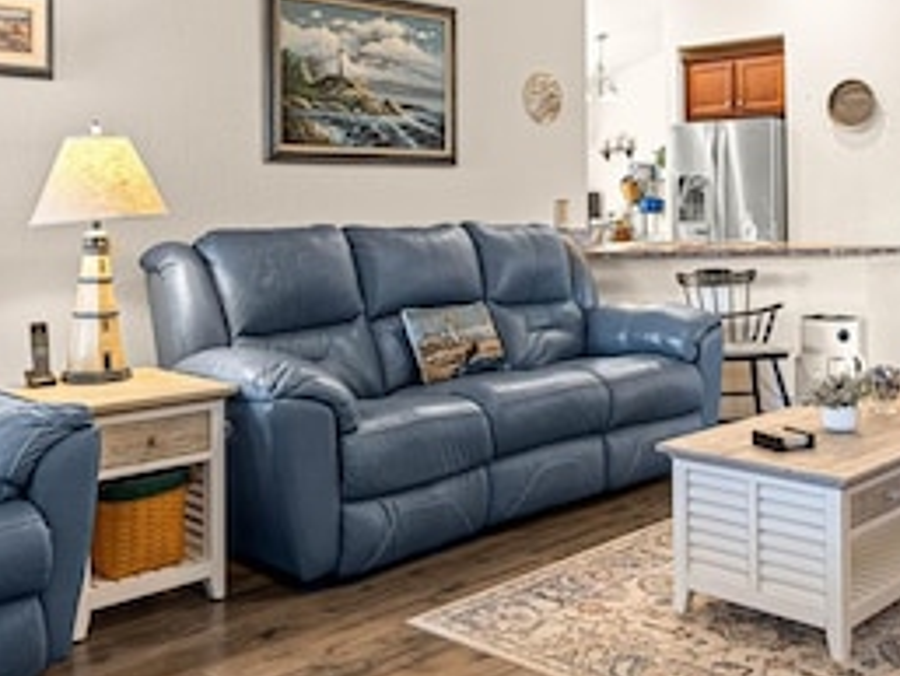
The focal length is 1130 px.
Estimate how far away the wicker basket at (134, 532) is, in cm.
310.5
